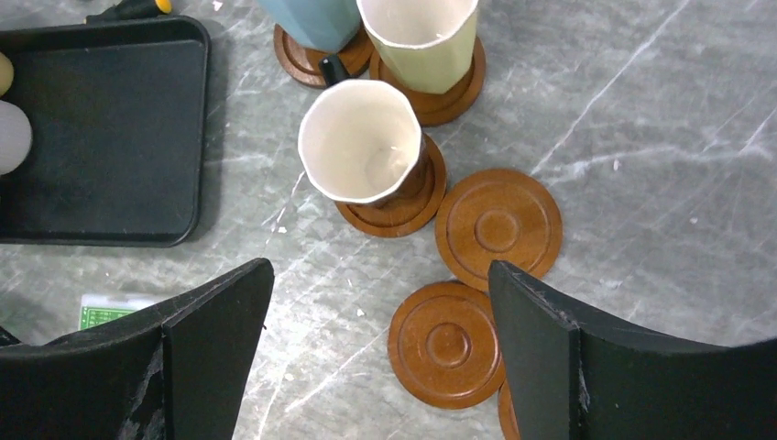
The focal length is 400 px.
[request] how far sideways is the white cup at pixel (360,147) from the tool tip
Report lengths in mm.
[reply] Left by 25mm
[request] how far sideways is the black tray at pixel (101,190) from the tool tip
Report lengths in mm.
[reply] Left by 322mm
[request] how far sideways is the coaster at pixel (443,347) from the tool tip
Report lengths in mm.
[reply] Right by 49mm
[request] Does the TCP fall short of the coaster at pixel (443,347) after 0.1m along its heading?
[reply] No
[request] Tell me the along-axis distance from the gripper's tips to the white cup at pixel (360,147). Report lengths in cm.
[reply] Around 18.2cm
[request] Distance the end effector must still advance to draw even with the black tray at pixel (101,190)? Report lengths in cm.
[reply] Around 22.2cm
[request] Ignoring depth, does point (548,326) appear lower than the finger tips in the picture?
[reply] Yes
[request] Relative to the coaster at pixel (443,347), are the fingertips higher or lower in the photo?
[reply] Higher
